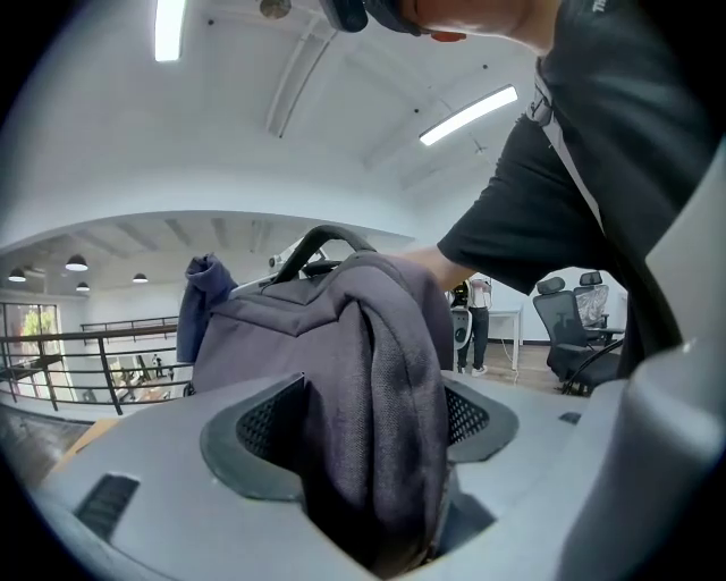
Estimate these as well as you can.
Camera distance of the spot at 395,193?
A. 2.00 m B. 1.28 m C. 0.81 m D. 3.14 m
D
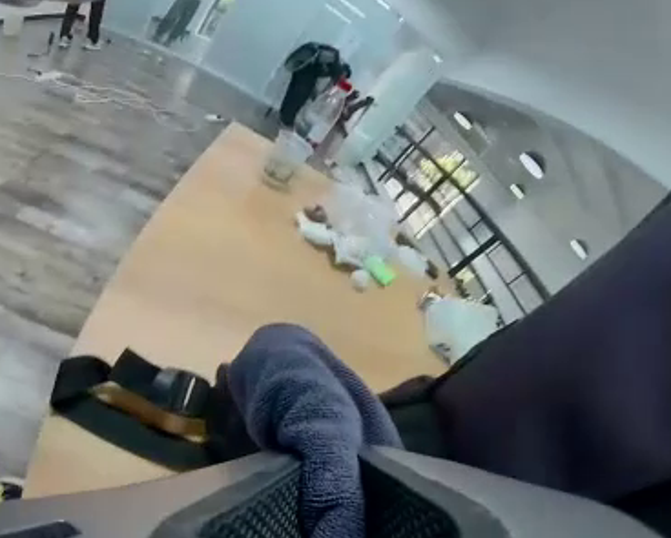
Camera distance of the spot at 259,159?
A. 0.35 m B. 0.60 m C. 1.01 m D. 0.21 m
B
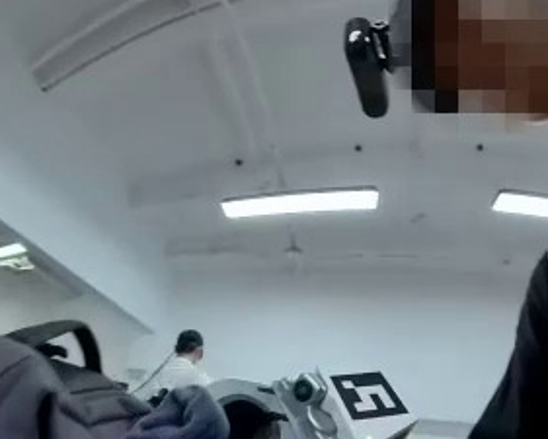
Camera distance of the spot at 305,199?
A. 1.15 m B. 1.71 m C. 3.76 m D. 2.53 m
D
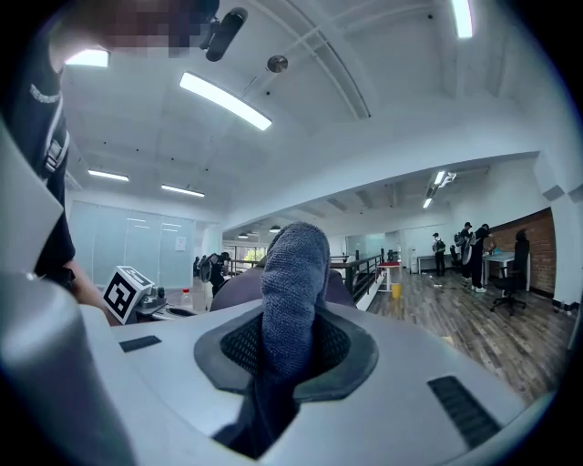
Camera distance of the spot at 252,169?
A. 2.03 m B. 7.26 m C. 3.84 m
C
